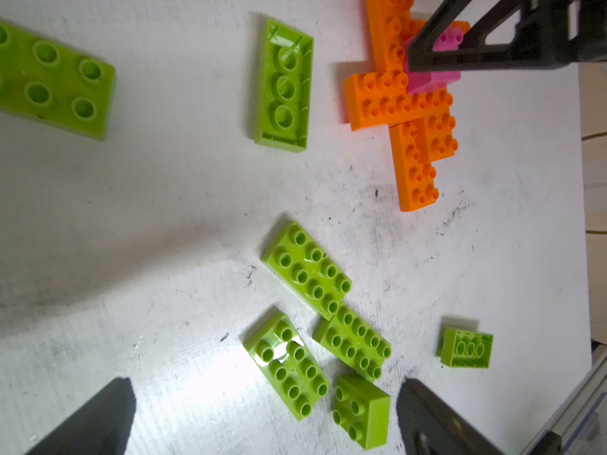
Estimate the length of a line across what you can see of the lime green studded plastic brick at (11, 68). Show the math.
Physical size ≈ 3.2 cm
Endpoints: (0, 110), (23, 29)
Size in the image = sqrt((23 - 0)^2 + (110 - 29)^2) = 84 px
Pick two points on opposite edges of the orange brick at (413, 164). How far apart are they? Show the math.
Physical size ≈ 2.8 cm
Endpoints: (395, 167), (430, 163)
Size in the image = sqrt((430 - 395)^2 + (167 - 163)^2) = 35 px
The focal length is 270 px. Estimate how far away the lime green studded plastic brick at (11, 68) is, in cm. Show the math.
Distance from the camera = focal length * physical size / size in the image = 270 * 3.2 / 84 = 10.3 cm
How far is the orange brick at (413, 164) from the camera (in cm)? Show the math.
Distance from the camera = focal length * physical size / size in the image = 270 * 2.8 / 35 = 21.6 cm
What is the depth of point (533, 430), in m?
0.341
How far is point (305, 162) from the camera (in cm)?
18.1
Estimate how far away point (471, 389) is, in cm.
27.7
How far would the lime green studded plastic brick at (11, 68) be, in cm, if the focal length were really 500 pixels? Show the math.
Distance from the camera = focal length * physical size / size in the image = 500 * 3.2 / 84 = 19.0 cm
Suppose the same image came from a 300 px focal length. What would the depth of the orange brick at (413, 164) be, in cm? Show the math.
Distance from the camera = focal length * physical size / size in the image = 300 * 2.8 / 35 = 24.0 cm
